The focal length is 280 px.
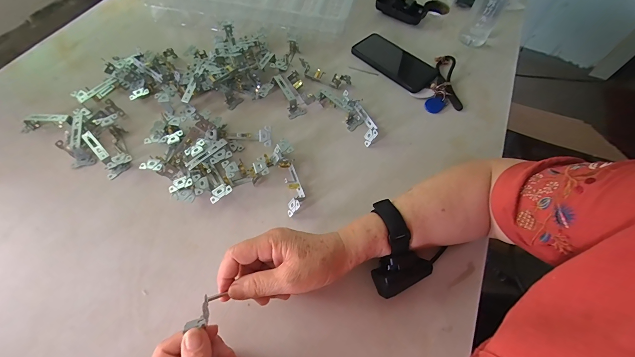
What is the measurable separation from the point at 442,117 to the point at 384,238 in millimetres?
293

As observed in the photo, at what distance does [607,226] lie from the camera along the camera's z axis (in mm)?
218

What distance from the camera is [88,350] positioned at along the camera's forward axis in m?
0.32

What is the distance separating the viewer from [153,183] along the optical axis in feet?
1.38

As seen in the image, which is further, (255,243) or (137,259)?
(137,259)

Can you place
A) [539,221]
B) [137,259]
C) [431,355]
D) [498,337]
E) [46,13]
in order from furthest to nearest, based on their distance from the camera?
[46,13], [137,259], [431,355], [539,221], [498,337]

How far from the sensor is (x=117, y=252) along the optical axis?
1.234 feet

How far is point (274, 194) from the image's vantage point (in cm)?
42.0

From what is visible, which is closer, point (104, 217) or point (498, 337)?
point (498, 337)

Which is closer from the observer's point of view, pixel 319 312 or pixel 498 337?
pixel 498 337

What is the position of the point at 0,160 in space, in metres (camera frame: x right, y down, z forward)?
(-0.505, -0.028, 0.442)

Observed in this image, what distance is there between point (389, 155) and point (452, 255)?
0.18 meters

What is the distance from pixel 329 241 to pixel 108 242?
31.2 centimetres

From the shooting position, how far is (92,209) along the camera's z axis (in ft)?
1.33

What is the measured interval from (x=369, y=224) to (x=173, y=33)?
58.8cm

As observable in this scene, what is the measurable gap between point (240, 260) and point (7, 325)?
30.4cm

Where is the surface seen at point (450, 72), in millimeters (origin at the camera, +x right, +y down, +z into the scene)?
(263, -210, 550)

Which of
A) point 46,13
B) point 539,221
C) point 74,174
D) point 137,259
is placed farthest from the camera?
point 46,13

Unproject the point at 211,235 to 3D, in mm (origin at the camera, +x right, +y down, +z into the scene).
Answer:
(-147, 79, 384)

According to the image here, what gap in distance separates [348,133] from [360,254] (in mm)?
233

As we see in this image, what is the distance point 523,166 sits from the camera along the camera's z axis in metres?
0.32

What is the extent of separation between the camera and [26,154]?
446mm

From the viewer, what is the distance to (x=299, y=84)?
1.692 feet
